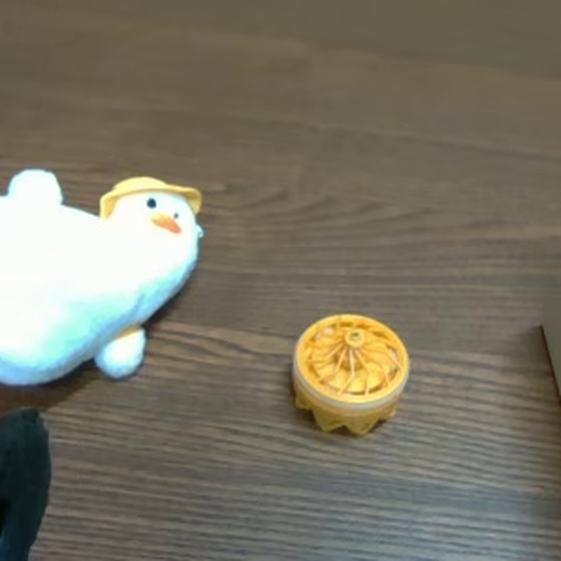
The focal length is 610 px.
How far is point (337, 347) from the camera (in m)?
0.28
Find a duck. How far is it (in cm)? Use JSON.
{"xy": [36, 279], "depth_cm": 23.6}
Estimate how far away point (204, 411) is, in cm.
27.0
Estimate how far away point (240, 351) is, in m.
0.30
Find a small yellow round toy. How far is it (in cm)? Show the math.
Position in the image: (351, 352)
Endpoints: (351, 315), (351, 430)
Size in pixels = 430 − 315 = 115 px
Actual size ≈ 5.4 cm
Depth = focal length × actual size / size in pixels = 610 × 5.4 / 115 = 28.6 cm
